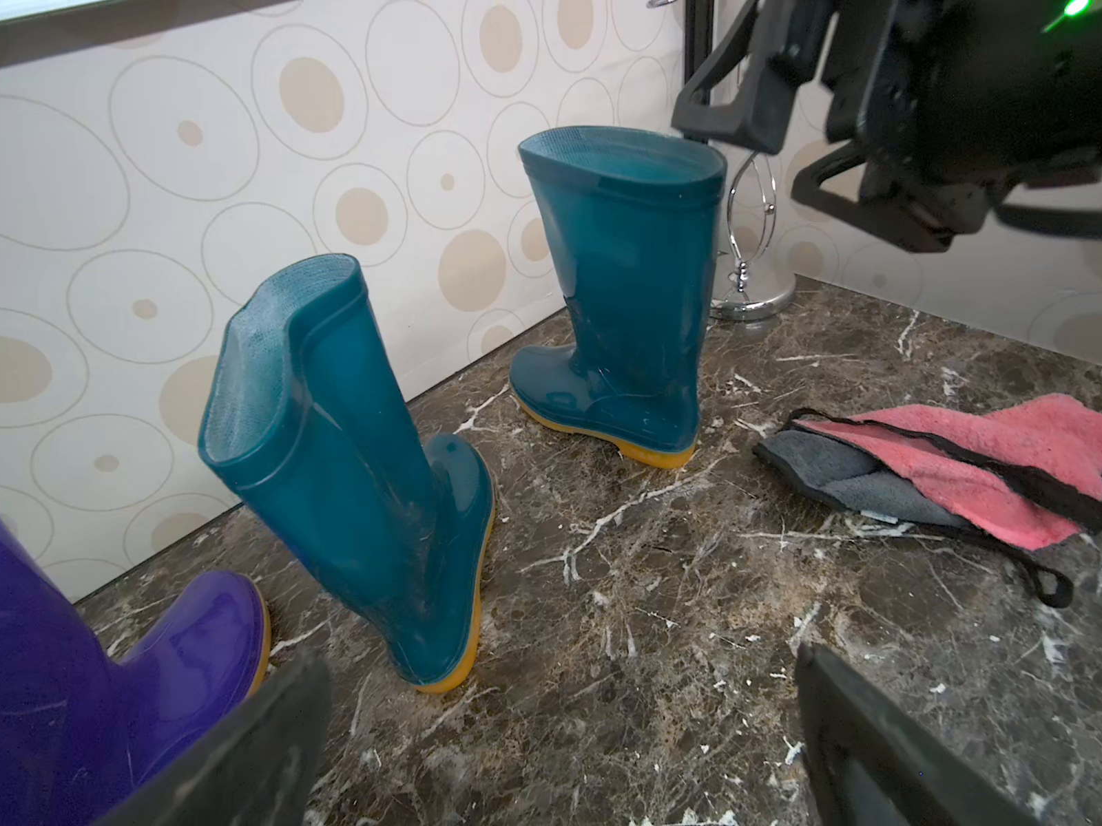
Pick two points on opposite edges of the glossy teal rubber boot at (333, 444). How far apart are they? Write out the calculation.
True size ≈ 27.5 cm
Endpoints: (245, 305), (472, 665)
Apparent size = √((472 − 245)² + (665 − 305)²) = 426 px
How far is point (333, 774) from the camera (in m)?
0.33
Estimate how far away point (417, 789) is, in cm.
31.2
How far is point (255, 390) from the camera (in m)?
0.18
